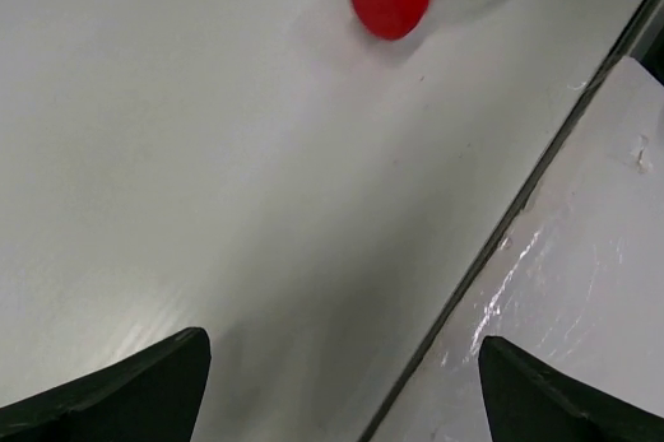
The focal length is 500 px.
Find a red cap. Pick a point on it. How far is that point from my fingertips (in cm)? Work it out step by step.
Where the fingertips would meet: at (341, 346), depth ≈ 14.9 cm
Red cap: at (391, 3), depth ≈ 19.4 cm
Forward = object depth − fingertip depth = 19.4 − 14.9 = 4.5 cm
Right of the fingertips ≈ 1.8 cm
Down from the fingertips ≈ -12.8 cm
Straight-line distance = √(forward² + right² + down²) = √(4.5² + 1.8² + (-12.8)²) = 13.7 cm
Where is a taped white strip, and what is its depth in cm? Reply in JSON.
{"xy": [591, 362], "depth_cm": 24.0}
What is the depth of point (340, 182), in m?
0.22
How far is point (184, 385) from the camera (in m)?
0.13
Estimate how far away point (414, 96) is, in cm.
23.5
